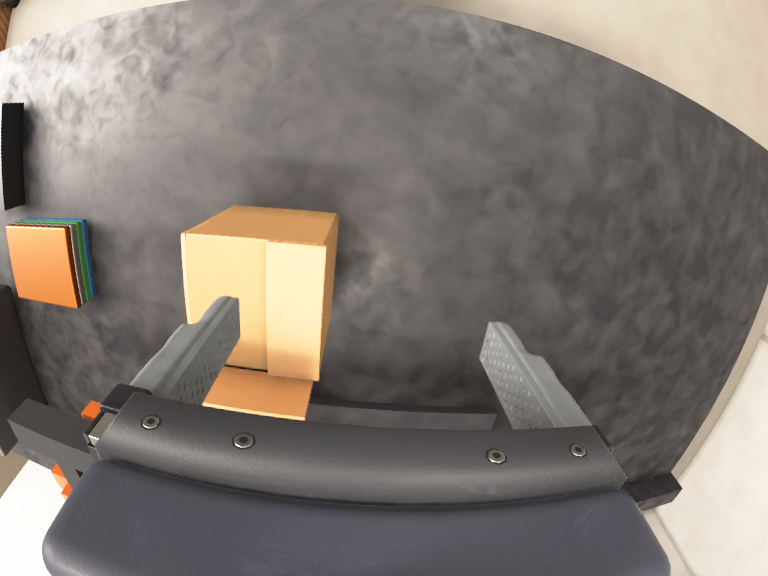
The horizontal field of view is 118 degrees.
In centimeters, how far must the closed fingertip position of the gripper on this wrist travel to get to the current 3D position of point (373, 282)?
26.4

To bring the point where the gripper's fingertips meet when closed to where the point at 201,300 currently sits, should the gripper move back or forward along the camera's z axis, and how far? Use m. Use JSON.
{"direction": "forward", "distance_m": 0.123}

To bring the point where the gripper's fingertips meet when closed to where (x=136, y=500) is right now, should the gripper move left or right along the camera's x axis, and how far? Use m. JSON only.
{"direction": "left", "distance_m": 0.031}

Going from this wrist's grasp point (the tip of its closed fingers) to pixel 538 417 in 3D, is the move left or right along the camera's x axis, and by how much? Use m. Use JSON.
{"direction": "right", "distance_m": 0.059}

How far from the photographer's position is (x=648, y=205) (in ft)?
1.31

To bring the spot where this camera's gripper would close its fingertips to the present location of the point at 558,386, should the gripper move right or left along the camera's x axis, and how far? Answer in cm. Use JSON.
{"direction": "right", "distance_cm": 7.0}

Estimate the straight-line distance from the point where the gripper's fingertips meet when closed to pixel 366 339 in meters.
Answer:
0.29

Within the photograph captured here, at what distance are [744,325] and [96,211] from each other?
1102 mm

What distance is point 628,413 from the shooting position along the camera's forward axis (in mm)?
538

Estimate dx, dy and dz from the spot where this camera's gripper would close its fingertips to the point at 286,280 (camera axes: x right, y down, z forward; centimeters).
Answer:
(-6.5, -2.4, 11.5)

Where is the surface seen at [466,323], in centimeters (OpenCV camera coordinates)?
(10.2, 4.4, 45.1)

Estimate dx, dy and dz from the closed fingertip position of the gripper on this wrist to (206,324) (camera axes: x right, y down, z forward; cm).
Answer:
(-5.7, -0.5, -3.6)

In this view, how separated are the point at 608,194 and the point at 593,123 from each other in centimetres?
9.0

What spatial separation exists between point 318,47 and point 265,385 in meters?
0.33

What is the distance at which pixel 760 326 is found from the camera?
1.56 meters

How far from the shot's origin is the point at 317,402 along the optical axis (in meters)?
0.47

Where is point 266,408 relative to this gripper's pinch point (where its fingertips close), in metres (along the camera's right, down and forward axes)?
(-0.080, 0.073, 0.101)

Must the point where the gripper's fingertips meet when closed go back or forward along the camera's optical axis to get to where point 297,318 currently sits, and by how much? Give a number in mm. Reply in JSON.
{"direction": "forward", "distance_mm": 127}

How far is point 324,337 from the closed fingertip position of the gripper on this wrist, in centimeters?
19.2

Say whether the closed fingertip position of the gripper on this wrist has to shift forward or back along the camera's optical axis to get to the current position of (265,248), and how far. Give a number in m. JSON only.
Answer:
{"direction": "forward", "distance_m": 0.109}
